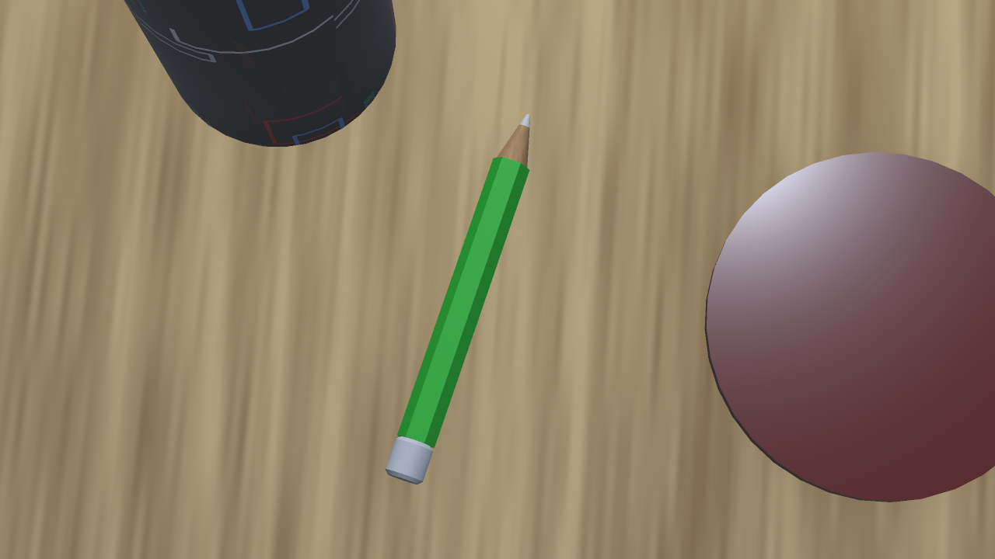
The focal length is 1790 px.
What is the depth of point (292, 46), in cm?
38.9
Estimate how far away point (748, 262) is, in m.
0.459
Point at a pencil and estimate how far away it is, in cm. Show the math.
Position in the image: (461, 310)
Endpoints: (402, 479), (529, 114)
Size in pixels = √((529 − 402)² + (479 − 114)²) = 386 px
Physical size ≈ 10.0 cm
Distance = focal length × physical size ÷ size in pixels = 1790 × 10.0 ÷ 386 = 46.4 cm
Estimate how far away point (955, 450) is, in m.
0.450
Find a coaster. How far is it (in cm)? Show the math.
Position in the image: (862, 326)
Endpoints: (850, 154), (850, 497)
Size in pixels = 497 − 154 = 343 px
Physical size ≈ 8.9 cm
Distance = focal length × physical size ÷ size in pixels = 1790 × 8.9 ÷ 343 = 46.4 cm
